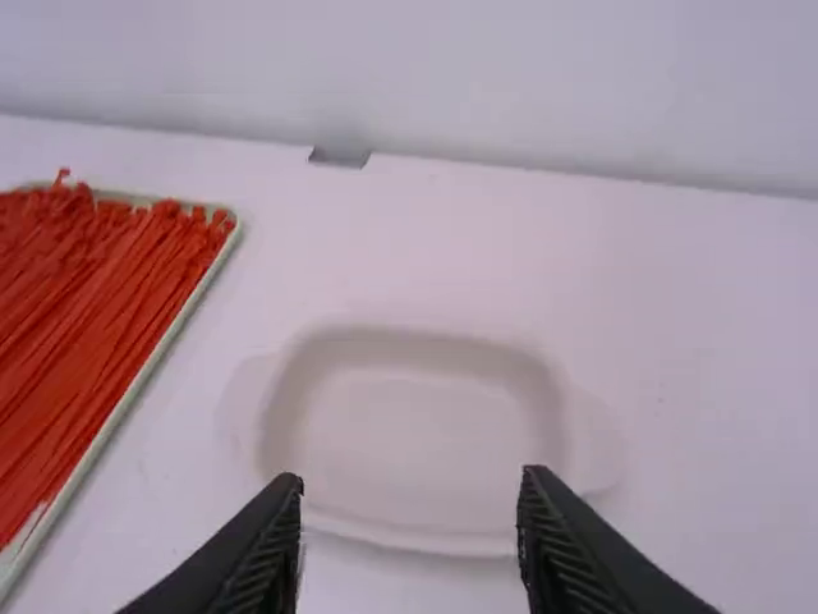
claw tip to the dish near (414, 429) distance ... 0.245 metres
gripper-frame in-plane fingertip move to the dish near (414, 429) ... right 0.001 metres; down 0.144 metres
